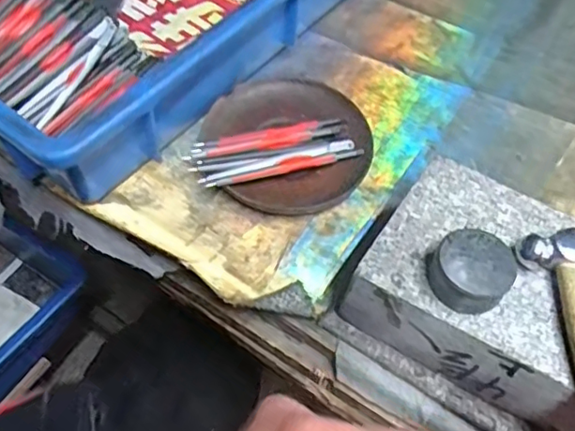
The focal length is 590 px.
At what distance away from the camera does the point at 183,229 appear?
0.377 m

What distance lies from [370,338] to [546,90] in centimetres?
25.7

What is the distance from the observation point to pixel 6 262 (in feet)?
1.979

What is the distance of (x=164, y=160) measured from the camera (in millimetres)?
407

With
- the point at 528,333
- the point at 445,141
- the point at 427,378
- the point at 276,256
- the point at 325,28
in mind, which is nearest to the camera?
the point at 528,333

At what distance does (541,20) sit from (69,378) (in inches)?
26.41

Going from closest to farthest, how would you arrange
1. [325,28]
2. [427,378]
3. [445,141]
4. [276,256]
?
[427,378] < [276,256] < [445,141] < [325,28]

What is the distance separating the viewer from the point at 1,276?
1.954 feet

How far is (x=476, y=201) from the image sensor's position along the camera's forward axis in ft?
1.076

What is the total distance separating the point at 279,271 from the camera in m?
0.365

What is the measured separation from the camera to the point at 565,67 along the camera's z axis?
1.550 ft

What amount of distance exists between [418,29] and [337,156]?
6.49 inches

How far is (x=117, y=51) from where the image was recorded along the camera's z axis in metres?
0.407

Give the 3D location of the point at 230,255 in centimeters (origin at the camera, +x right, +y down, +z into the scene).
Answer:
(-3.6, 2.5, 36.9)

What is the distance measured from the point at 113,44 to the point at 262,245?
0.175 m

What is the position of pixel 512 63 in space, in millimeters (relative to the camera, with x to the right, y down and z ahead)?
(181, -123, 474)

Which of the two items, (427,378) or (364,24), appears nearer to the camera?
(427,378)

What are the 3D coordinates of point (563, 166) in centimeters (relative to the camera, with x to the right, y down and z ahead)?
(19.6, -3.5, 41.8)

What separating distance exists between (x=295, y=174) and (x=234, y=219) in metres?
0.051

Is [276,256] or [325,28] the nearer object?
[276,256]

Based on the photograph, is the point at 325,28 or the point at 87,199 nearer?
the point at 87,199

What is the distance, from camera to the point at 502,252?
28.5cm

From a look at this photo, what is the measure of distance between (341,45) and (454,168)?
0.187 m
